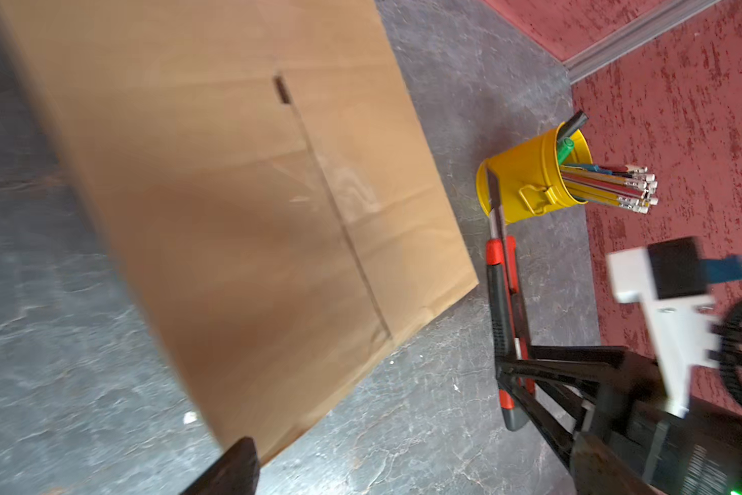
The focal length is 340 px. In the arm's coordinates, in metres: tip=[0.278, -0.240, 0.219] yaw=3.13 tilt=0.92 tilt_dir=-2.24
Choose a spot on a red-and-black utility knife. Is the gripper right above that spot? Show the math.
Red-and-black utility knife: pixel (508, 312)
Going straight down, the gripper lands at: (338, 426)
Error right in the picture ≈ 0.155 m
Error up in the picture ≈ 0.048 m
Picture right, in the arm's axes = (cos(yaw), sin(yaw)) = (cos(3.13), sin(3.13)) = (-1.000, 0.012)
Picture up, in the arm's axes = (-sin(yaw), cos(yaw)) = (-0.012, -1.000)
Move = error right × picture right + error up × picture up = 0.155 × (-1.000, 0.012) + 0.048 × (-0.012, -1.000) = (-0.156, -0.046) m
New position = tip + move = (0.278, -0.240) + (-0.156, -0.046) = (0.122, -0.286) m
Length of the move = √((-0.156)² + (-0.046)²) = 0.163 m
Lined up (within 0.02 m)? 0.163 ≥ 0.02, so no
